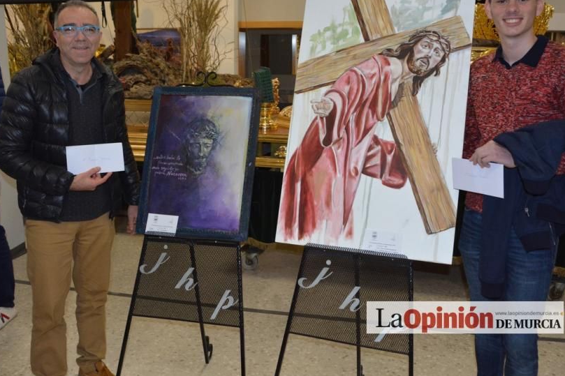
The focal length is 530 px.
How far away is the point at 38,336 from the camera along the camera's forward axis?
202 cm

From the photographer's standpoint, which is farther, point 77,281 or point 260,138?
point 260,138

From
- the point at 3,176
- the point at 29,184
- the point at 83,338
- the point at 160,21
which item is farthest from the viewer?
the point at 160,21

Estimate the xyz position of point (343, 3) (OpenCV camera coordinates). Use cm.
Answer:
(22, -67, 189)

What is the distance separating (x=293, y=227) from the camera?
184 cm

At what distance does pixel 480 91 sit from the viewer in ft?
5.44

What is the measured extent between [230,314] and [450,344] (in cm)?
125

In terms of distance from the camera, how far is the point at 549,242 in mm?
1543

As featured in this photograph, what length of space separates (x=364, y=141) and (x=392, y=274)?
47.7 inches

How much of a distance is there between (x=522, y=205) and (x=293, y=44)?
7362 millimetres

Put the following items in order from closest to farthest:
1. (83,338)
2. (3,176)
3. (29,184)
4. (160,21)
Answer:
(29,184) → (83,338) → (3,176) → (160,21)

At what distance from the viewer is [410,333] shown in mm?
1732

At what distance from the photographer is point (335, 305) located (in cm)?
201

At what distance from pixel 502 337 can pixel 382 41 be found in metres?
1.09

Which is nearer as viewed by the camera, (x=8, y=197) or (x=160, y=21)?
(x=8, y=197)

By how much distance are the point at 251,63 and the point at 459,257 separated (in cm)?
609

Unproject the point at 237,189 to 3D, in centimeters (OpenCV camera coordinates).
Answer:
(-17, 0, 195)

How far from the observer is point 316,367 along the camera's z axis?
248 centimetres

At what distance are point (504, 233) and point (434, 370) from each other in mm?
1120

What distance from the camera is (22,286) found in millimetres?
3336

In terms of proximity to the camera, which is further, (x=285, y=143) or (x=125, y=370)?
(x=285, y=143)

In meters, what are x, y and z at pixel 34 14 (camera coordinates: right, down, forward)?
(-2.15, -1.50, 4.59)

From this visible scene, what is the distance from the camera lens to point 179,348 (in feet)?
8.66
